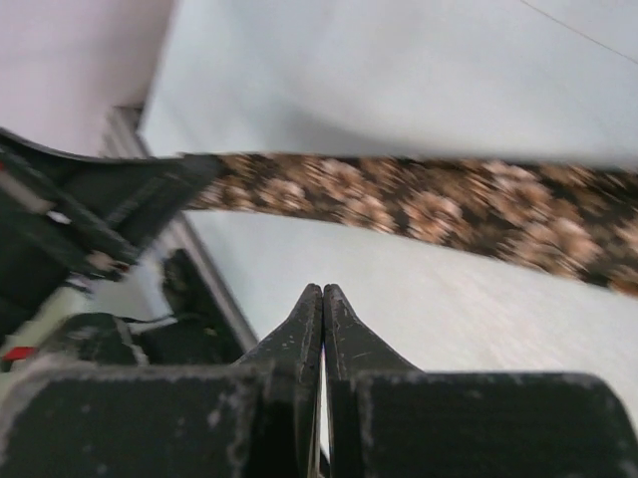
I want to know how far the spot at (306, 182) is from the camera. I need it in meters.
It's 0.270 m away.
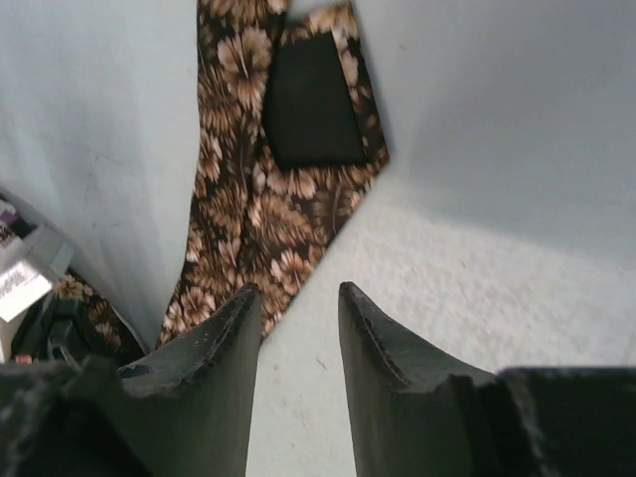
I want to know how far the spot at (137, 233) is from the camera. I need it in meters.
It's 0.282 m away.
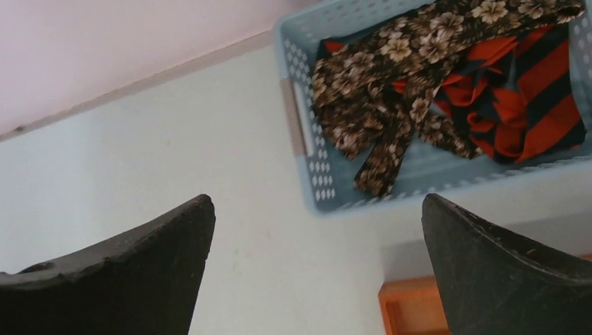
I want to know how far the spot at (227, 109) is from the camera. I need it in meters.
It's 0.481 m away.
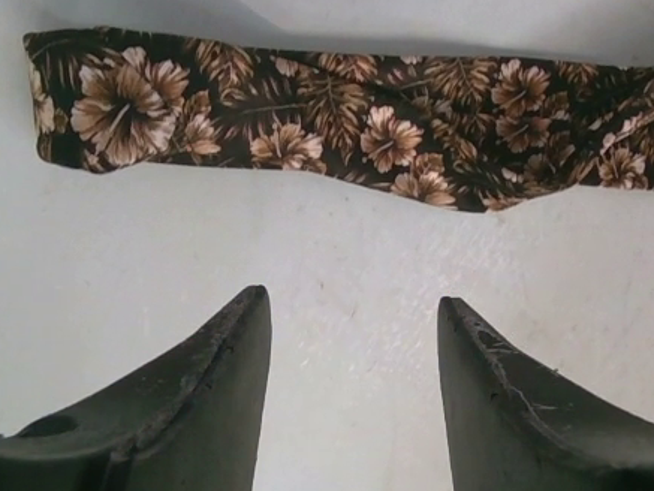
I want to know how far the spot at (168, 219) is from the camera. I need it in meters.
It's 0.229 m away.
